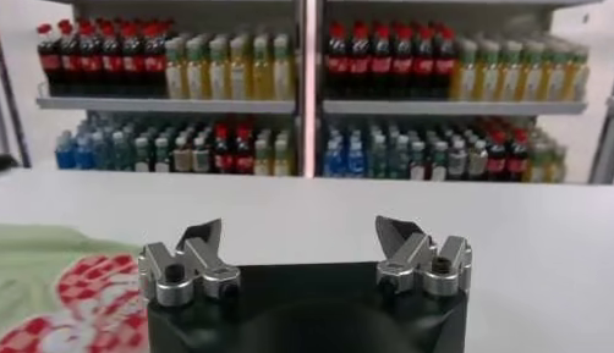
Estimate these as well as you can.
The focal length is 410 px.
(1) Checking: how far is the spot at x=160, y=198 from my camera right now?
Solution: It's about 532 mm away.
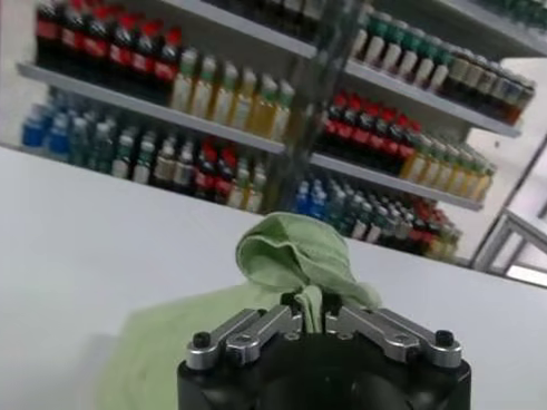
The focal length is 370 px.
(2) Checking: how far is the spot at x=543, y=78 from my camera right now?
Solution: It's about 1534 mm away.
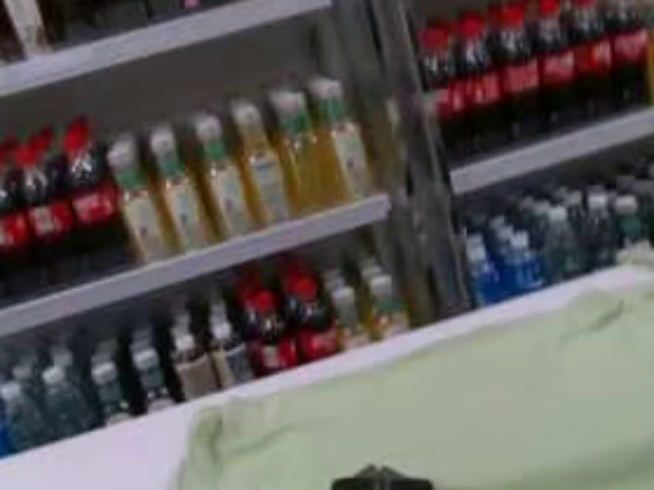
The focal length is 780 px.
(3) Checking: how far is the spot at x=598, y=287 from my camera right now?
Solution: It's about 524 mm away.
